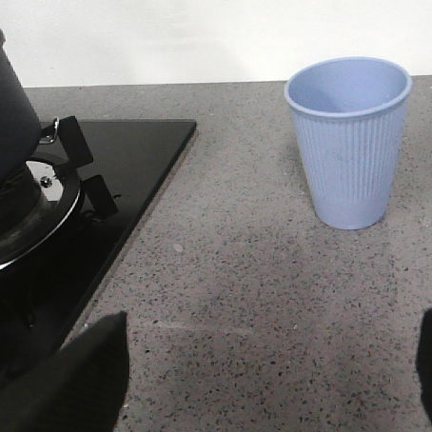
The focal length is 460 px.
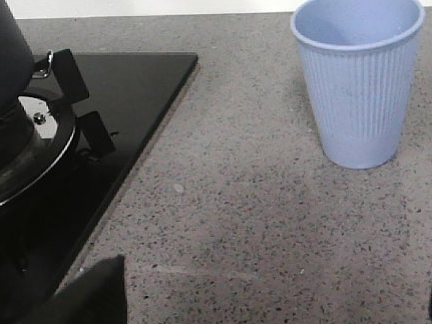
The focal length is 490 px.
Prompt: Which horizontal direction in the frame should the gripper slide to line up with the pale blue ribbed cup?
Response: Right.

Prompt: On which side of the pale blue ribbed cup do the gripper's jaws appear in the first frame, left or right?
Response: Left.

